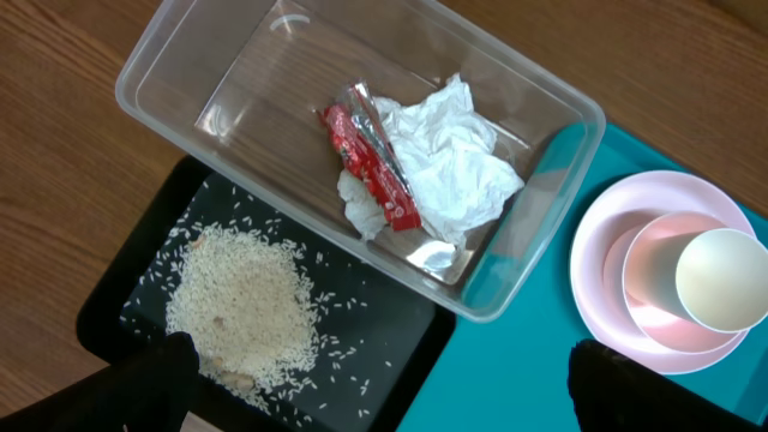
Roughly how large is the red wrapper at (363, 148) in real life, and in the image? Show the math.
Physical size ~ 12.1 cm
Endpoints: (341, 96), (398, 231)
Apparent size = sqrt((398 - 341)**2 + (231 - 96)**2) = 147 px
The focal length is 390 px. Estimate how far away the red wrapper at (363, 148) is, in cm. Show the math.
Distance = focal length * physical size / apparent size = 390 * 12.1 / 147 = 32.1 cm
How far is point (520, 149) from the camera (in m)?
0.379
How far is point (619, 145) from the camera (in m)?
0.381
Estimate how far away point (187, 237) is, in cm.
35.4
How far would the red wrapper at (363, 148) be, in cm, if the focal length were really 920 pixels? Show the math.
Distance = focal length * physical size / apparent size = 920 * 12.1 / 147 = 75.7 cm
